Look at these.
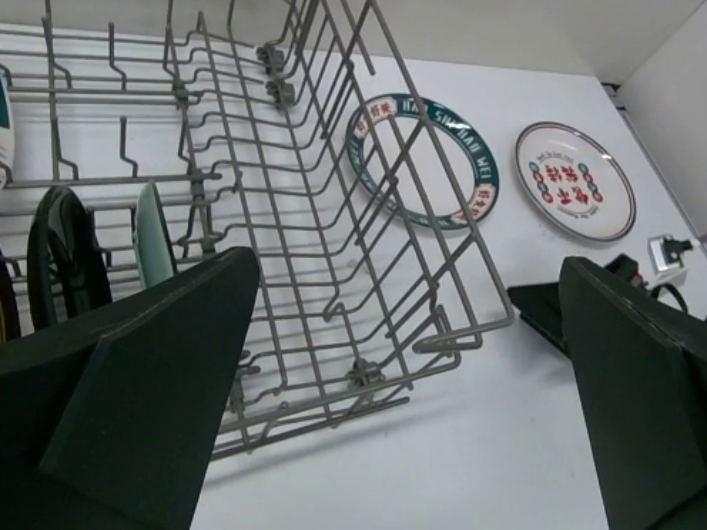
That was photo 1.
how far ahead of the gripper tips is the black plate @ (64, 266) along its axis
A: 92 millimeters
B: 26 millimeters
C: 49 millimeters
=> A
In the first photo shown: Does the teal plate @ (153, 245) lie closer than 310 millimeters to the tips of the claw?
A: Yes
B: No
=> A
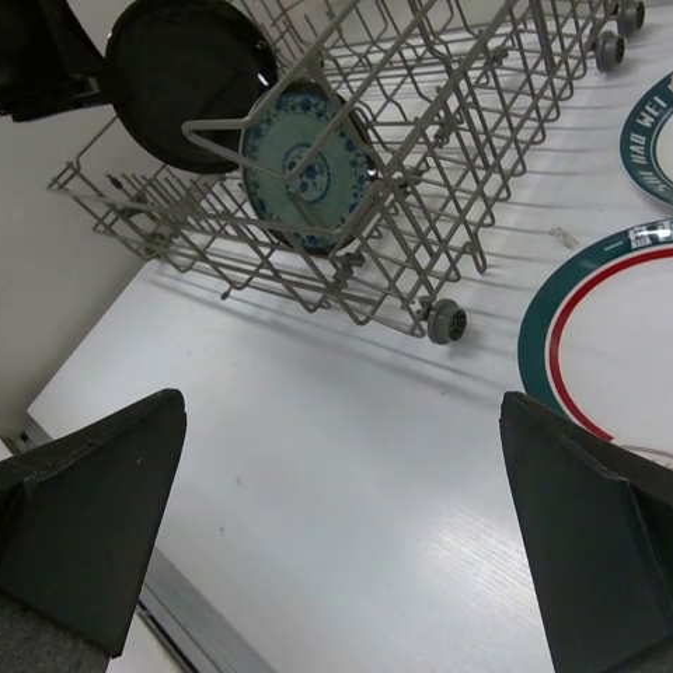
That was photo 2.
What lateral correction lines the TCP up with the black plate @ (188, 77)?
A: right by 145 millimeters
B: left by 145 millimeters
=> B
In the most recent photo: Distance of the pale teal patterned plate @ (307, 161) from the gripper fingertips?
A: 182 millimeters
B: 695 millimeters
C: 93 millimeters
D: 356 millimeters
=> A
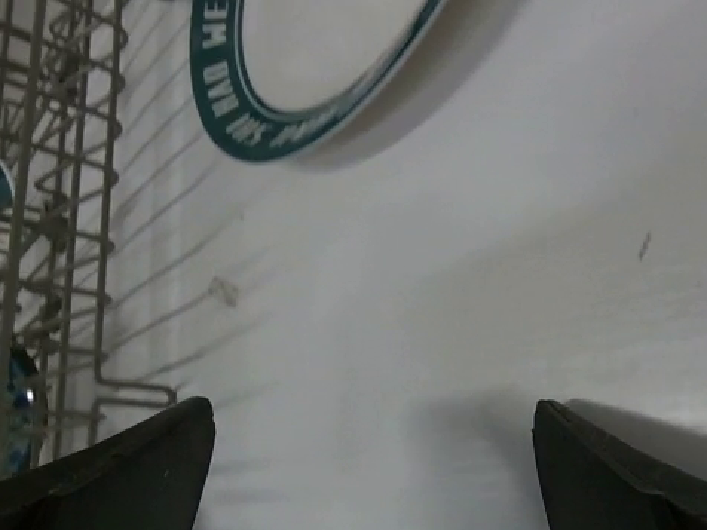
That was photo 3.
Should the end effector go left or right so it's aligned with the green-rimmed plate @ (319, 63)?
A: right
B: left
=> B
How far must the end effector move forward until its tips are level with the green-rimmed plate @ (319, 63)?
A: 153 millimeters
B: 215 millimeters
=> A
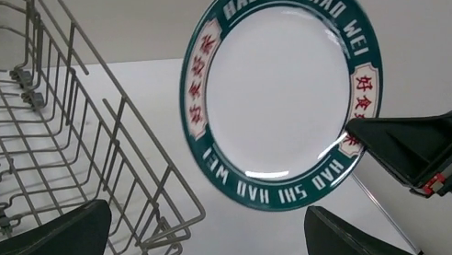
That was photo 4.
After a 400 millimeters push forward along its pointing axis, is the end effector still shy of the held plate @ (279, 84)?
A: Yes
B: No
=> B
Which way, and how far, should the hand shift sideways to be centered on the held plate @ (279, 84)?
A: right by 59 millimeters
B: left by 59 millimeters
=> A
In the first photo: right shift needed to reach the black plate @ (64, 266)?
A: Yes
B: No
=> B
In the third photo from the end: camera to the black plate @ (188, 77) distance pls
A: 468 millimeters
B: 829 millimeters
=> A
